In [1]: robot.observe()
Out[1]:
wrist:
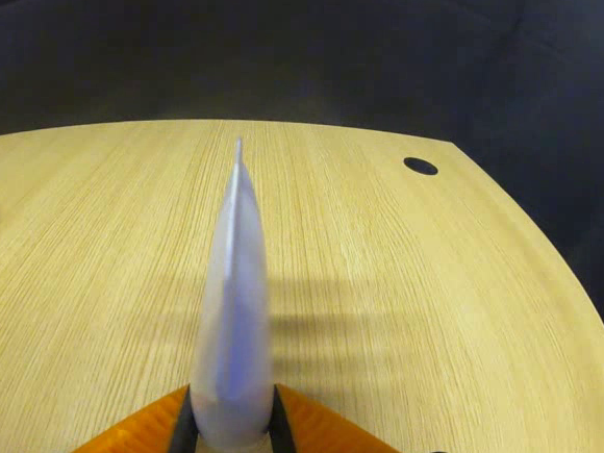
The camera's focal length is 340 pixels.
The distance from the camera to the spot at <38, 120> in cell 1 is 0.46 metres.
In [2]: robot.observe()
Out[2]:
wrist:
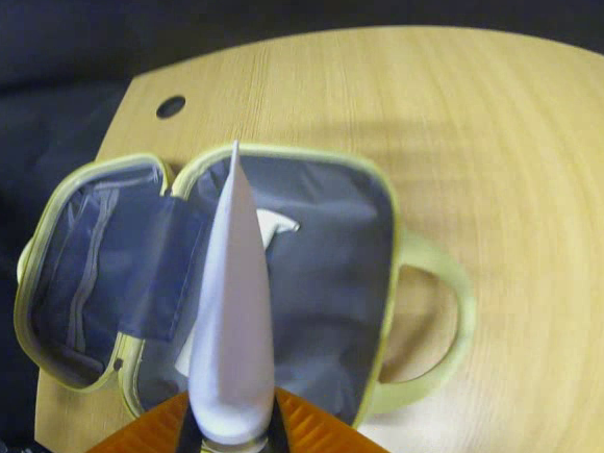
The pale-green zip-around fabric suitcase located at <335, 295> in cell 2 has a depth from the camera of 0.30 metres.
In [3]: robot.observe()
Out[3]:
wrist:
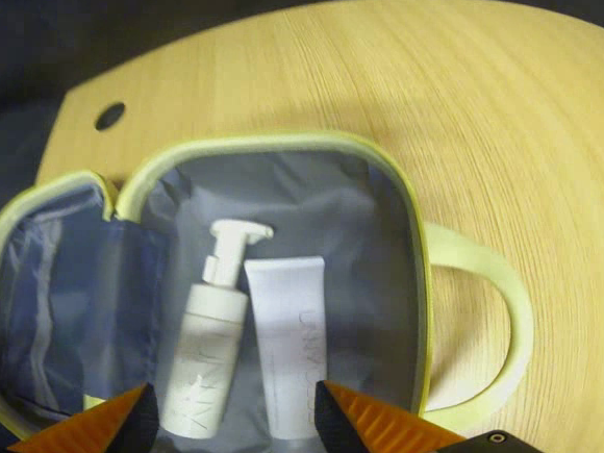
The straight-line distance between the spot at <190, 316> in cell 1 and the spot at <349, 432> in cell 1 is 0.17 metres.
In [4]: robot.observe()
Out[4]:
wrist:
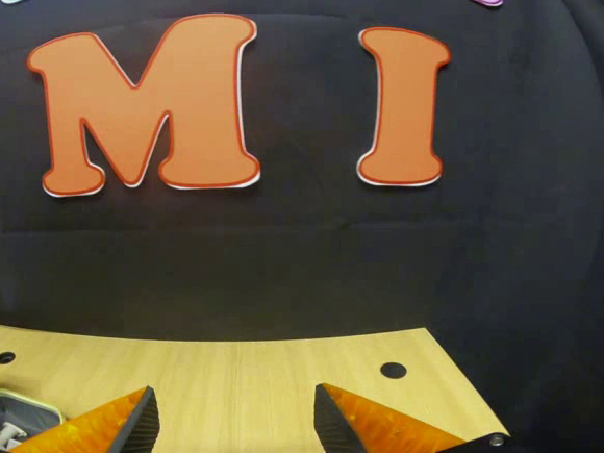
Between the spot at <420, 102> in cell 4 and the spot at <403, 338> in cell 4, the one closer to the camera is the spot at <420, 102> in cell 4.
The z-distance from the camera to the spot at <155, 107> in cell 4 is 0.43 metres.
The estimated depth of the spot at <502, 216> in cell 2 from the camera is 0.31 metres.
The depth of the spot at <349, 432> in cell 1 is 0.10 metres.
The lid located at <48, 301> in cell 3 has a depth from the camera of 0.26 metres.
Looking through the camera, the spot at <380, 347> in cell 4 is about 0.67 metres away.
